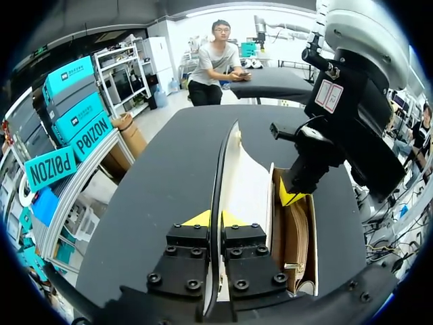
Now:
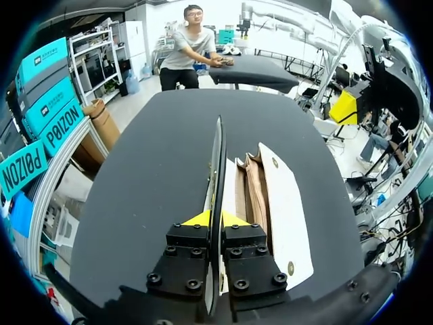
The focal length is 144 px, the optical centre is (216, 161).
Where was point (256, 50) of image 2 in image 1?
[279, 61]
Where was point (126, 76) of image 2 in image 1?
[154, 91]
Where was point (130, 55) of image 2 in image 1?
[156, 70]
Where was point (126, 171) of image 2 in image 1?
[148, 179]
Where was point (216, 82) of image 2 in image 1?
[238, 97]
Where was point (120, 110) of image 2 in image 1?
[148, 122]
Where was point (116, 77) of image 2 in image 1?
[144, 91]
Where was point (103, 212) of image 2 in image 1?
[123, 211]
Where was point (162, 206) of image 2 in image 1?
[175, 209]
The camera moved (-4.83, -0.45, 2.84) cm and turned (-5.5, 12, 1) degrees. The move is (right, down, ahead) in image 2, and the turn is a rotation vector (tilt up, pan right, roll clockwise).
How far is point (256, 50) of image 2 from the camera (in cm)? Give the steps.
Same point in image 1: (279, 61)
Lens distortion: too large to triangulate
Estimated depth ≈ 336.6 cm
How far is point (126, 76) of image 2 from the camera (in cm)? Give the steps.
Same point in image 1: (154, 91)
Lens distortion: too large to triangulate
Estimated depth ≈ 270.8 cm
